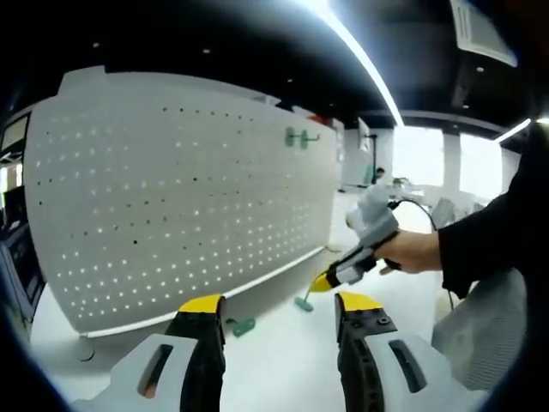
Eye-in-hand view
Question: Tell me how far it is between the surface at <252, 342> and the large white perforated pegboard panel at <180, 196>. Reply in plain English.
Answer: 9.5 inches or so.

Question: What's the spatial distance between the white tabletop at <284, 360> and the surface at <338, 237>? Reply in plain English.
Answer: 20.7 inches

Question: Work out how far the white tabletop at <284, 360> is from the camera's viewpoint. Reply in plain English.
Answer: Approximately 7.4 inches.

